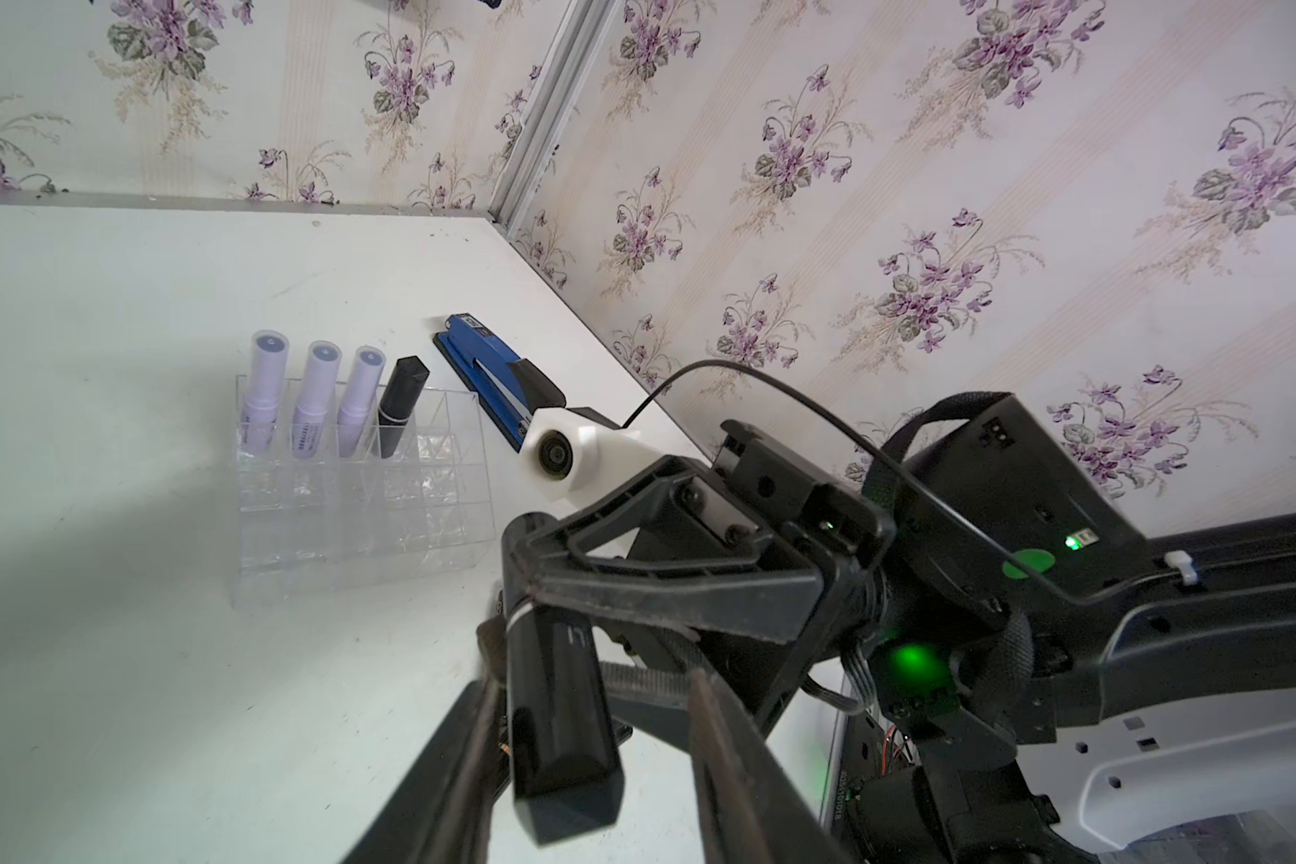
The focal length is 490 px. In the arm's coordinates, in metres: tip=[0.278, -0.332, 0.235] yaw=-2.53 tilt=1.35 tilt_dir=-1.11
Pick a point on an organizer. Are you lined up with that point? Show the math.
Organizer: at (407, 526)
Going straight down, the gripper lands at: (598, 699)
Gap right in the image ≈ -0.016 m
Gap up in the image ≈ 0.177 m
Image right, in the arm's axes = (cos(yaw), sin(yaw)) = (cos(-2.53), sin(-2.53)) = (-0.819, -0.574)
Image up, in the arm's axes = (-sin(yaw), cos(yaw)) = (0.574, -0.819)
Move = gap right × image right + gap up × image up = -0.016 × (-0.819, -0.574) + 0.177 × (0.574, -0.819) = (0.115, -0.136) m
Goal = tip + move = (0.278, -0.332) + (0.115, -0.136) = (0.393, -0.468) m
Distance to move = √(0.115² + (-0.136)²) = 0.178 m
Lined up (within 0.02 m)? 0.178 ≥ 0.02, so no
